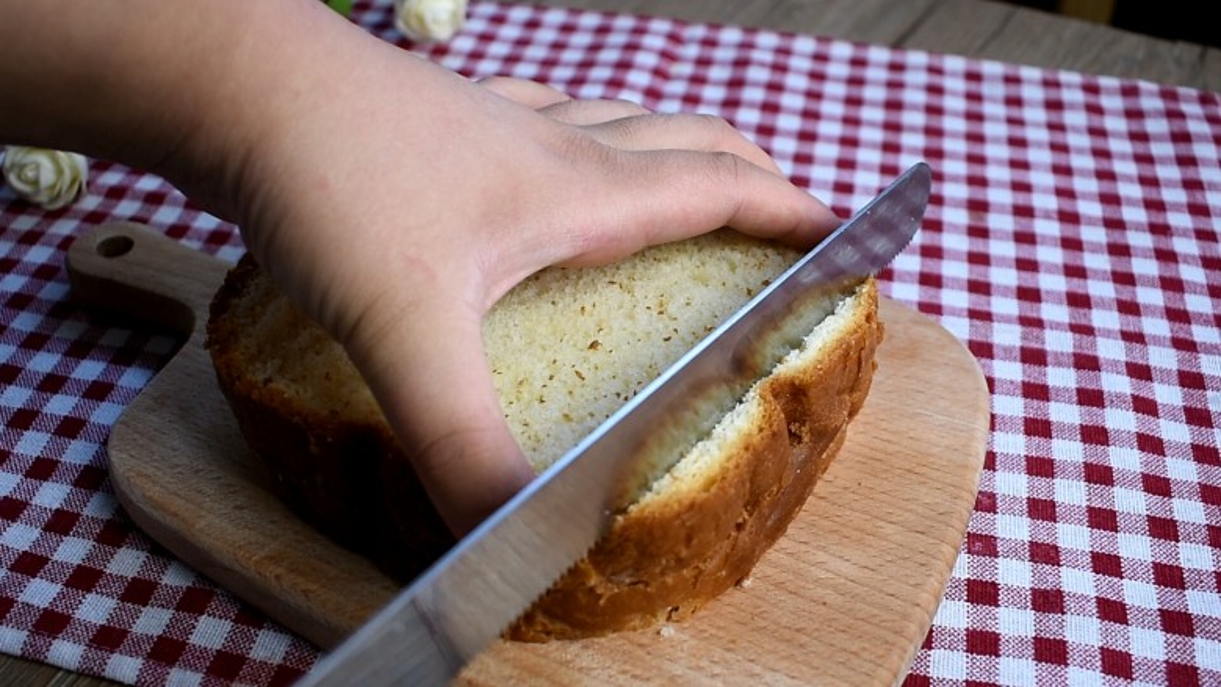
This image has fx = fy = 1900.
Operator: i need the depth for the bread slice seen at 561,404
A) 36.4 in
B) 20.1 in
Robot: B)
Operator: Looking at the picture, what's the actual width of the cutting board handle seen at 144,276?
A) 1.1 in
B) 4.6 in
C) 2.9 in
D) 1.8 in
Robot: A)
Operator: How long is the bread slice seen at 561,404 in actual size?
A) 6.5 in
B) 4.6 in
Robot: A)
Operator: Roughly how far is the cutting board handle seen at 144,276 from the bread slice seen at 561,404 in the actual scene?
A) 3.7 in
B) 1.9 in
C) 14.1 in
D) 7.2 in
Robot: D)
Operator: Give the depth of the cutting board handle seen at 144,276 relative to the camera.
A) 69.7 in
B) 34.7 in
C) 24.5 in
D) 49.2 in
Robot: C)
